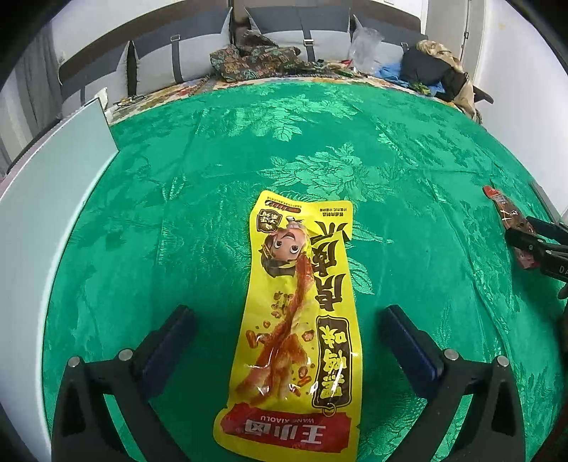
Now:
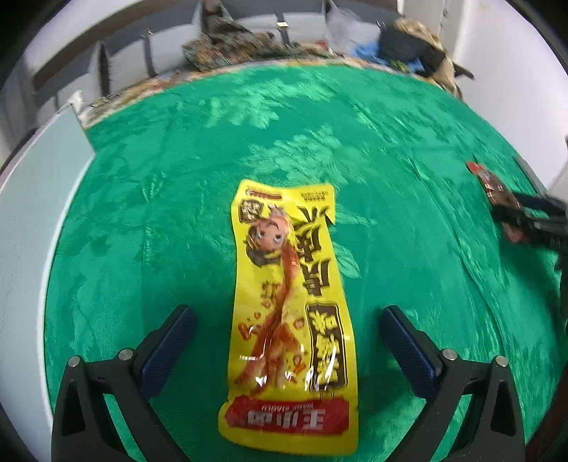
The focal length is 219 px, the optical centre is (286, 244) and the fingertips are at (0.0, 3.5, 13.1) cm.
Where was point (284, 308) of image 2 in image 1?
[294, 319]
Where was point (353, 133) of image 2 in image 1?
[374, 152]
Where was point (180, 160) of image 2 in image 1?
[202, 166]
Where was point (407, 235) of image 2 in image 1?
[422, 255]
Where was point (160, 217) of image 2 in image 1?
[177, 219]
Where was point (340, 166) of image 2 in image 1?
[360, 184]
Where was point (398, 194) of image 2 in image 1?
[415, 215]
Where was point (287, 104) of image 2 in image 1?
[310, 119]
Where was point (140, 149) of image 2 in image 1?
[163, 151]
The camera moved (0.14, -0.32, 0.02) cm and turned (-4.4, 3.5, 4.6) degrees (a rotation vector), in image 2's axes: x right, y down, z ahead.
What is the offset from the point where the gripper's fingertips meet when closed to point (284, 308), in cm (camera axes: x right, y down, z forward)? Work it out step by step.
Match in image 1: (294, 319)
Lens distortion: small
Without the rotation = (294, 319) rotated by (4.4, -3.5, -4.6) degrees = (286, 300)
Disparity in y = 300 - 308 = -8 px, too small to triangulate
Depth: about 11.3 cm
Right of the camera = (x - centre x) * depth / focal length = (284 - 286) * 11.3 / 219 = -0.1 cm
Down from the camera = (y - centre y) * depth / focal length = (308 - 244) * 11.3 / 219 = 3.3 cm
Offset = (right, down, depth) - fingertips = (-0.1, 3.3, 11.3) - (0.0, 3.5, 13.1) = (-0.1, -0.2, -1.8) cm
Between the fingers? yes
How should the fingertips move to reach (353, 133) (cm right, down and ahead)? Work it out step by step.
Match in image 1: (374, 152)
Lens distortion: too large to triangulate
Depth: about 20.5 cm
Right of the camera: about 7.1 cm
Down from the camera: about -11.9 cm
Offset = (right, down, depth) - fingertips = (7.1, -11.9, 20.5) - (0.0, 3.5, 13.1) = (7.1, -15.4, 7.4) cm
Between the fingers? no
